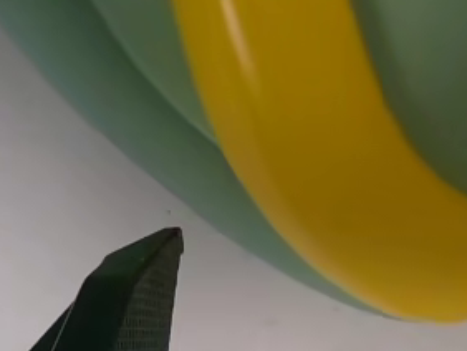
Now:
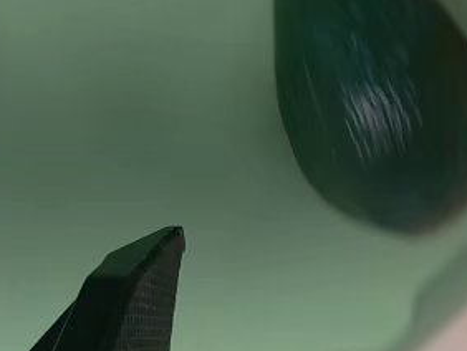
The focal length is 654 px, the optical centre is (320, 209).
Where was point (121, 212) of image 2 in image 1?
out of view
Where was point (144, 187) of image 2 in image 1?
out of view
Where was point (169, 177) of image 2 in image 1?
out of view
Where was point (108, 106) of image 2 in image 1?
out of view
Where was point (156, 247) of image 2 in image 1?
on the gripper
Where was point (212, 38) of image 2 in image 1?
out of view
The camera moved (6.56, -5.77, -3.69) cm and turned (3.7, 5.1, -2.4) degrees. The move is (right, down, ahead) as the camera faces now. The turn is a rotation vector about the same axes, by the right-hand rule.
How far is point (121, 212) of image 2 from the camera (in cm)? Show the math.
Same point in image 1: out of view, so can't triangulate
Depth ≈ 20.2 cm
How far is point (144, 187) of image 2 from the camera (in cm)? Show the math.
Same point in image 1: out of view, so can't triangulate
Depth ≈ 20.1 cm
